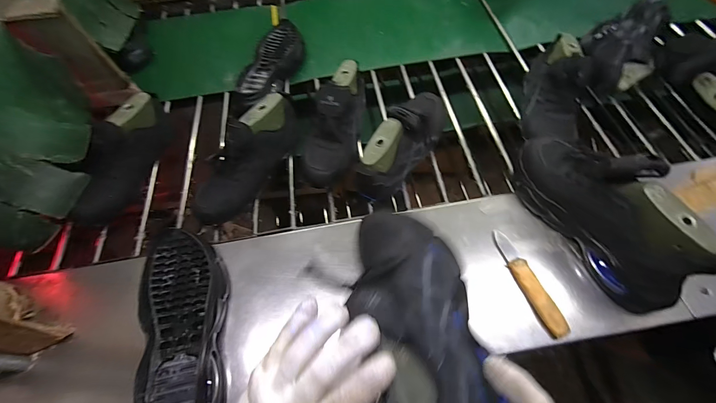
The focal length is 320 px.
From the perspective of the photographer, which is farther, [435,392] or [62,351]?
[62,351]

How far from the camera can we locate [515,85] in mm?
726

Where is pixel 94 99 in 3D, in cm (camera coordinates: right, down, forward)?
(-57.6, -22.3, 69.6)

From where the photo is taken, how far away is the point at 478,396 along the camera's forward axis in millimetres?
291

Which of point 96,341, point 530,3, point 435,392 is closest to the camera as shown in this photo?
point 435,392

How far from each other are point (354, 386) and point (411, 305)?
9.1 centimetres

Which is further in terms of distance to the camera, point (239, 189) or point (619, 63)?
point (619, 63)

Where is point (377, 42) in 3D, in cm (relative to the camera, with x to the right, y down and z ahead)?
(5.1, -41.2, 82.6)

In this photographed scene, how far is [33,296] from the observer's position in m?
0.493

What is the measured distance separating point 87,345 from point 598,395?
1.329 metres

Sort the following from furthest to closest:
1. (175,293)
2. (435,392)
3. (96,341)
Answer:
(96,341) > (175,293) > (435,392)

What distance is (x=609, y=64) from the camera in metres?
0.656

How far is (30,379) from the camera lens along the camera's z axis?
0.436 metres

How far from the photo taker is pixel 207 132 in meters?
0.715

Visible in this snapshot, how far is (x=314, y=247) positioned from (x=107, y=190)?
40.6cm

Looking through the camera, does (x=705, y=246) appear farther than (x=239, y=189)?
No

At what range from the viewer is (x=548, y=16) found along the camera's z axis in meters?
0.853

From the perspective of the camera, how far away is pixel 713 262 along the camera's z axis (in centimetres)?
35.1

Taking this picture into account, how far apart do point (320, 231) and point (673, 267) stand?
1.522ft

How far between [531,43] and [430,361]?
0.831 metres

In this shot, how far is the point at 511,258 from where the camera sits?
48.5 centimetres

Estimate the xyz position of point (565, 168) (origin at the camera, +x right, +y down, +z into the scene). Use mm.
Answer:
(306, -48, 469)

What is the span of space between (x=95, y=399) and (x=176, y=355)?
0.131 meters
